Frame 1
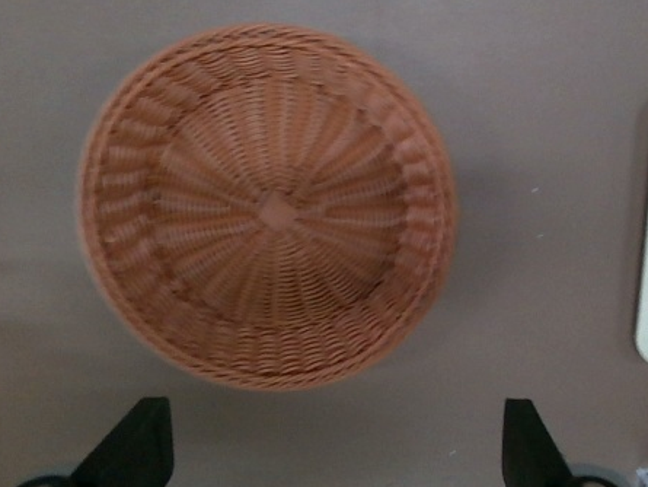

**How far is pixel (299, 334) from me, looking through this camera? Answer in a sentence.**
That's 51 centimeters.

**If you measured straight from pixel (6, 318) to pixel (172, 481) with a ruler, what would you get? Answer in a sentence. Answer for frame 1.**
It comes to 22 centimeters.

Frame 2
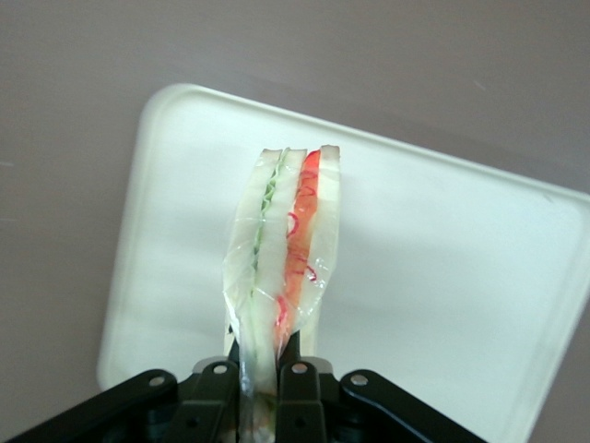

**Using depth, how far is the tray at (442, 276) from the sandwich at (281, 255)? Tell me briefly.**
Roughly 21 centimeters in a straight line.

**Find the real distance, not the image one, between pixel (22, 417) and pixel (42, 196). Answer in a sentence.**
That's roughly 19 centimeters.

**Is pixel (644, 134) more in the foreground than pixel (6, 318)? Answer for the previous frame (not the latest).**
yes

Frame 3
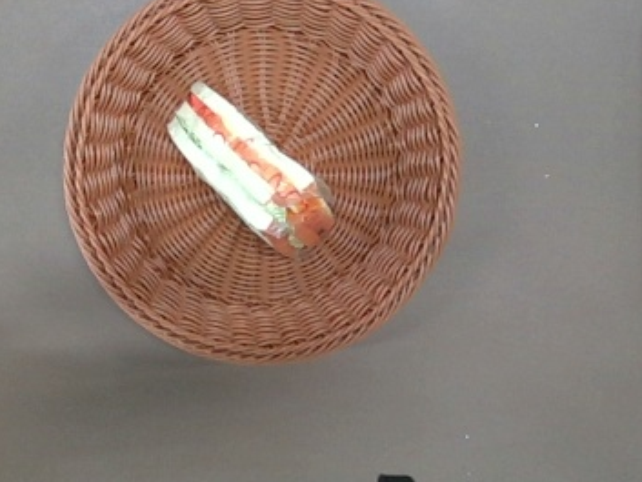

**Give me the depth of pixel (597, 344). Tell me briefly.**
About 64 centimeters.

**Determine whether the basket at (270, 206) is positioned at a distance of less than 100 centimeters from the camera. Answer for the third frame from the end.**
yes

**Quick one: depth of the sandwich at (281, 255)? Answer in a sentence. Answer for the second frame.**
The depth is 14 centimeters.

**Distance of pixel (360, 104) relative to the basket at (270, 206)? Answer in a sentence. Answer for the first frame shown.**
My estimate is 11 centimeters.

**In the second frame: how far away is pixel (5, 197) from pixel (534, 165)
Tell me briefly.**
~42 centimeters

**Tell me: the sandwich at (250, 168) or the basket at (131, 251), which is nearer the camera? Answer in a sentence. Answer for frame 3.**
The nearer one is the sandwich.

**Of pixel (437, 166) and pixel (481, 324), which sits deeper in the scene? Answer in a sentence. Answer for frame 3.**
Pixel (481, 324) sits farther back.

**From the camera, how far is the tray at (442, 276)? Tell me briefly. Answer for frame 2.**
30 centimeters.

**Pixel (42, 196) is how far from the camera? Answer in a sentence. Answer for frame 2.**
It's 27 centimeters away.

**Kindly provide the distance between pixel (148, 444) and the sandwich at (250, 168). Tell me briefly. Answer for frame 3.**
Roughly 29 centimeters.

